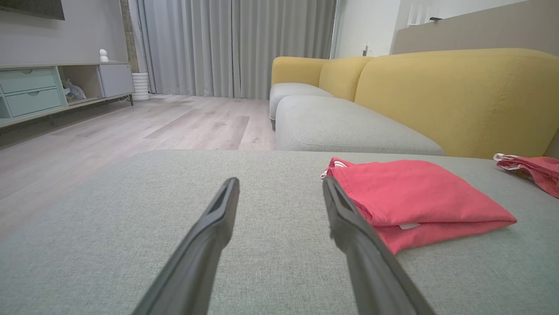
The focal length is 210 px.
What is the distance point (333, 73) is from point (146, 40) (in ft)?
9.611

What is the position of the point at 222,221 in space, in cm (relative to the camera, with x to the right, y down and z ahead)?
(-2.1, 2.0, 7.8)

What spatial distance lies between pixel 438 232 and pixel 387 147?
50.1 centimetres

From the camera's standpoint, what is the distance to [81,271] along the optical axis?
19.2 centimetres

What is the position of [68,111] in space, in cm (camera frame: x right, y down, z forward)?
(-217.9, -56.8, 210.7)

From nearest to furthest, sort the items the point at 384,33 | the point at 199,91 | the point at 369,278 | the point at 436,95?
the point at 369,278, the point at 436,95, the point at 384,33, the point at 199,91

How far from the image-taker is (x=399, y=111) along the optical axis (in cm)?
106.2

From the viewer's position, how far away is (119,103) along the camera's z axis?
2.575m

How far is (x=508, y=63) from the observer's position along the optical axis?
0.597 meters

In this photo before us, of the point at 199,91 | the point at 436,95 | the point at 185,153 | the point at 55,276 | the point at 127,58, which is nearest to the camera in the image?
the point at 55,276

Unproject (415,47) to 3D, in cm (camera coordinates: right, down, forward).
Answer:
(93.0, -81.8, 142.4)

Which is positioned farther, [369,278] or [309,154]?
[309,154]

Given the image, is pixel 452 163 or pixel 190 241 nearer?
pixel 190 241

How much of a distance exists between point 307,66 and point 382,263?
288.4 cm

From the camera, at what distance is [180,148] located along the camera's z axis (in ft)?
4.700

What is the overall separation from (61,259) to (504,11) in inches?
61.53

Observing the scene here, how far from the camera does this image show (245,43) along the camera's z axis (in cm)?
325.4

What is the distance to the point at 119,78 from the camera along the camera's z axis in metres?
2.252

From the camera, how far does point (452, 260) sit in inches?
8.67

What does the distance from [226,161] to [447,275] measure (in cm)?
36.5

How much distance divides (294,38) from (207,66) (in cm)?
143.7

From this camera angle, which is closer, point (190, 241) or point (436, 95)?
point (190, 241)

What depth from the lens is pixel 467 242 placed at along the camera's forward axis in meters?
0.242
